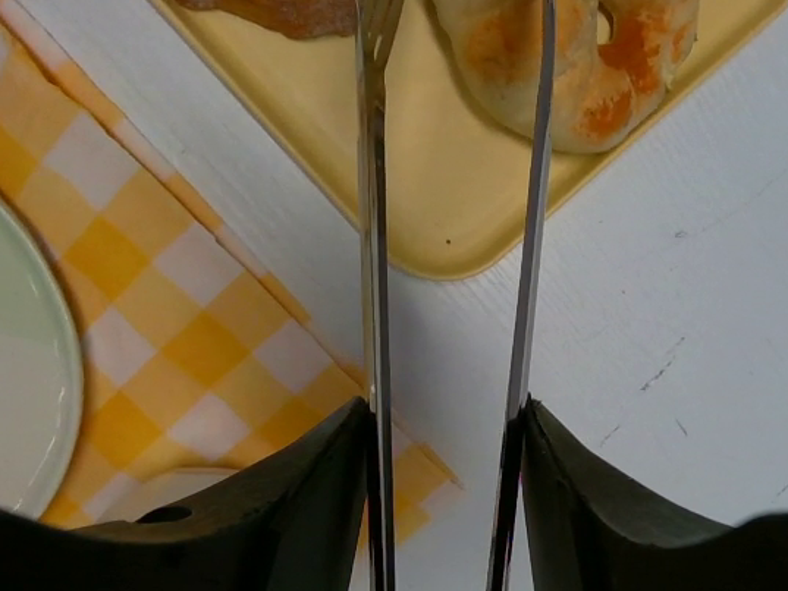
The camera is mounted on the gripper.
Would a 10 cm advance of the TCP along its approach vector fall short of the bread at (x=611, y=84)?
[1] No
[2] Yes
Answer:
[2]
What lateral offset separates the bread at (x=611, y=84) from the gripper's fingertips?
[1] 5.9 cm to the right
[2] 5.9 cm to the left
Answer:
[1]
